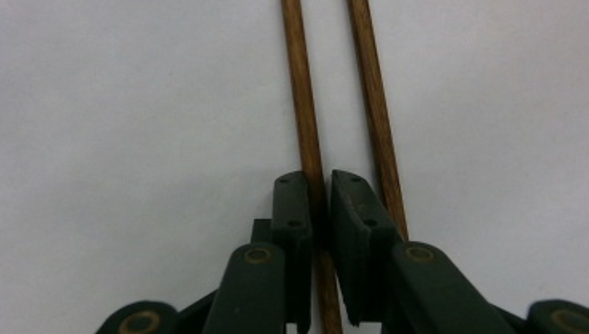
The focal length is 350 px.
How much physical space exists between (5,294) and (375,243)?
111 mm

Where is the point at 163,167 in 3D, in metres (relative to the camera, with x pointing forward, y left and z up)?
(0.104, 0.040, 0.000)

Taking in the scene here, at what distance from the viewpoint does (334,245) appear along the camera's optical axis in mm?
91

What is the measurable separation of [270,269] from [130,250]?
0.203ft

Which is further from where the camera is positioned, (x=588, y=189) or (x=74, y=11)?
(x=588, y=189)

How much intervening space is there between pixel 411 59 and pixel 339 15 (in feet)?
0.086

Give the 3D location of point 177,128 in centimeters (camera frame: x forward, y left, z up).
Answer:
(10.4, 3.5, 1.1)

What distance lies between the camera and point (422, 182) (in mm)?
113

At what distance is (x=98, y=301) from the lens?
104mm

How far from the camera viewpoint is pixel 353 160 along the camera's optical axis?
4.33 inches

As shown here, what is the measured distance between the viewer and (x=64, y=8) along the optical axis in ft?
0.322

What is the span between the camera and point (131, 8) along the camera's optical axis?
100mm

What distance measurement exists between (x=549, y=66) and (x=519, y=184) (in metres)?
0.040

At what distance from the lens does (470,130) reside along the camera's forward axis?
0.371 feet

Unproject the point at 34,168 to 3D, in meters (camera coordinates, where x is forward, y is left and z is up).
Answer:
(0.100, 0.077, 0.000)

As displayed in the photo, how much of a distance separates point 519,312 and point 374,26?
10.9 cm

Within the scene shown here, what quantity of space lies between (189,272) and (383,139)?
0.074m

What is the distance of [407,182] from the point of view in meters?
0.112

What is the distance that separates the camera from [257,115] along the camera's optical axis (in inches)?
4.16
